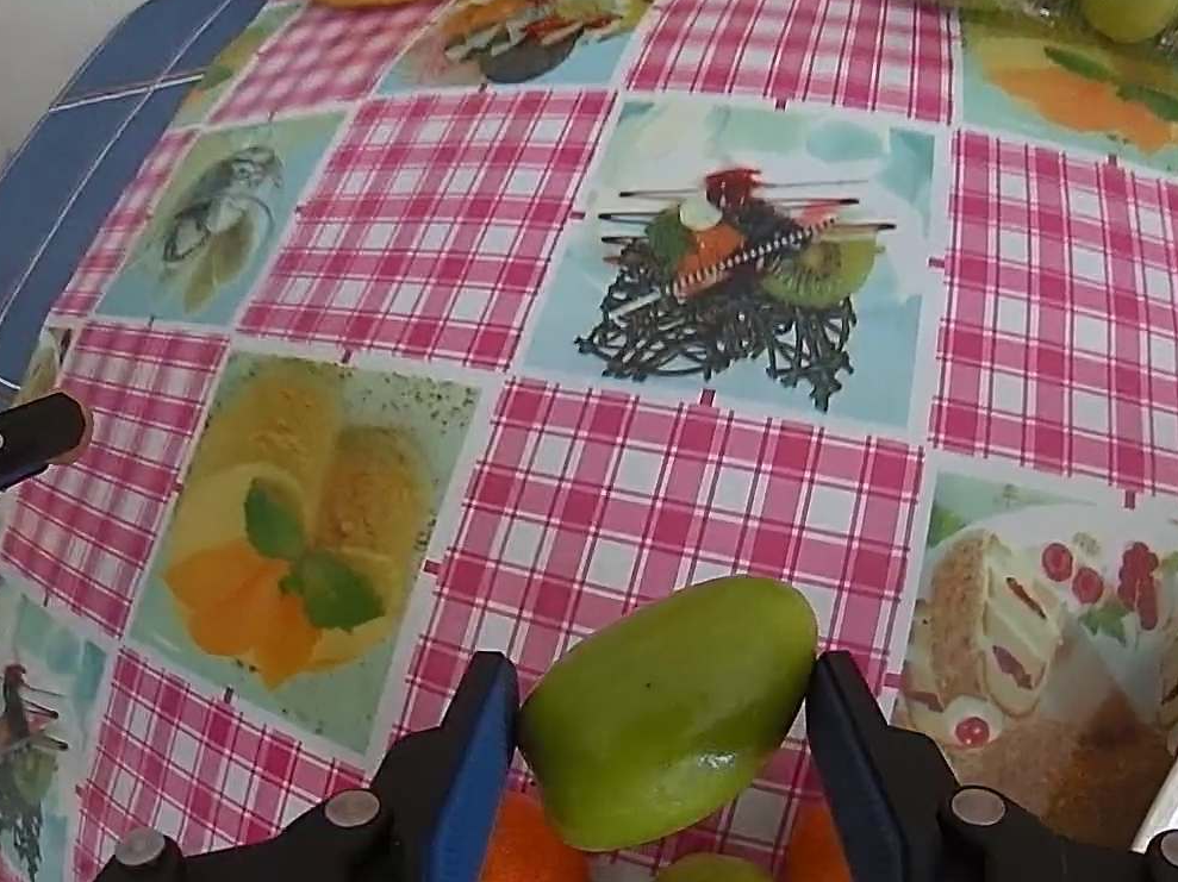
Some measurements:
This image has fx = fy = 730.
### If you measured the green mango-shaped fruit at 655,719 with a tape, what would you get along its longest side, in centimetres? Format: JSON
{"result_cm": 5.1}

